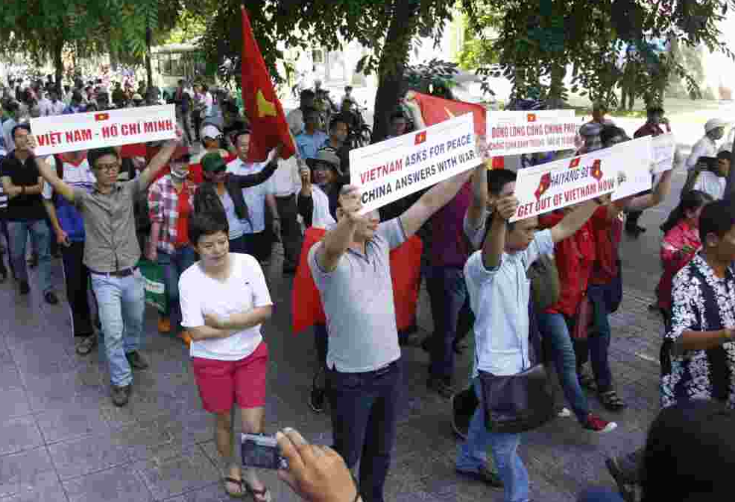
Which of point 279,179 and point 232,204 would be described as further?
point 279,179

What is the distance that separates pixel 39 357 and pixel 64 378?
0.56 m

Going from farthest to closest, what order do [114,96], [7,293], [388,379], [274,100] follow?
[114,96] > [7,293] > [274,100] > [388,379]

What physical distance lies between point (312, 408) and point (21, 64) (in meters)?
45.5

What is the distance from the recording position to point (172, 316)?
6477mm

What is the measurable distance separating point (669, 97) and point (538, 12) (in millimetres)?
27947

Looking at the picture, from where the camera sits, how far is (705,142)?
8.16 metres

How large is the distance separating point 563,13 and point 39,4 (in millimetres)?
4105

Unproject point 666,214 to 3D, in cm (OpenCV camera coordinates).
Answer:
(479, -58, 1113)

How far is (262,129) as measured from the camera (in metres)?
4.93

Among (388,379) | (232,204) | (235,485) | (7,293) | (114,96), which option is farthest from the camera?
(114,96)

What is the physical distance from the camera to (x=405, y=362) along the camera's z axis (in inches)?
228

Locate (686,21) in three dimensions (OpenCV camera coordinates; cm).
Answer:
(273, -197, 595)

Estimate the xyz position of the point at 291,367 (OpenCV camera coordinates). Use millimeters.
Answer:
(-623, 960, 5741)

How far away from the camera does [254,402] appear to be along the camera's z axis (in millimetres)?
3780

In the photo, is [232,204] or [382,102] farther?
[382,102]

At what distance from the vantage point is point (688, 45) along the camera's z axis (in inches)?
247

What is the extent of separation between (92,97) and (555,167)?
71.9 ft

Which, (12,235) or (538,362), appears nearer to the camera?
(538,362)

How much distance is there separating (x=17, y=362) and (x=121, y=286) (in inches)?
61.0

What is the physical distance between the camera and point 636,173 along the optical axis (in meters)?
3.88

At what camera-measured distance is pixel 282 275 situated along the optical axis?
8.15 metres

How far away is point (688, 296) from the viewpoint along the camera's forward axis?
316cm
